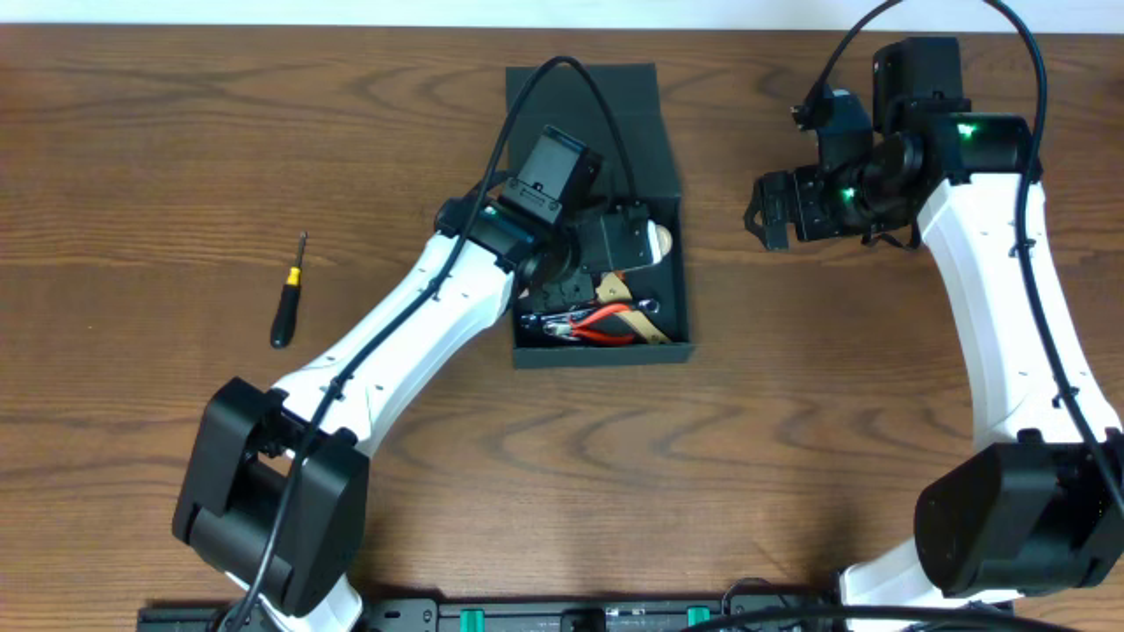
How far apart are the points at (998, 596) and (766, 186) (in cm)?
36.4
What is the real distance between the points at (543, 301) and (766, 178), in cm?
22.9
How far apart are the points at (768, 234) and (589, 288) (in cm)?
16.7
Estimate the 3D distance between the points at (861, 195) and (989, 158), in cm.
13.5
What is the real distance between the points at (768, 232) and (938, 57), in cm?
19.4
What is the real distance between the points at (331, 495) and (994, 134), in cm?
46.9
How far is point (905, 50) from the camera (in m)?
0.597
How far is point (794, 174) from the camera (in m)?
0.691
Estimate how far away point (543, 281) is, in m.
0.623
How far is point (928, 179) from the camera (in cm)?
52.9
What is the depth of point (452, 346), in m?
0.544
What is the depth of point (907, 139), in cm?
53.7
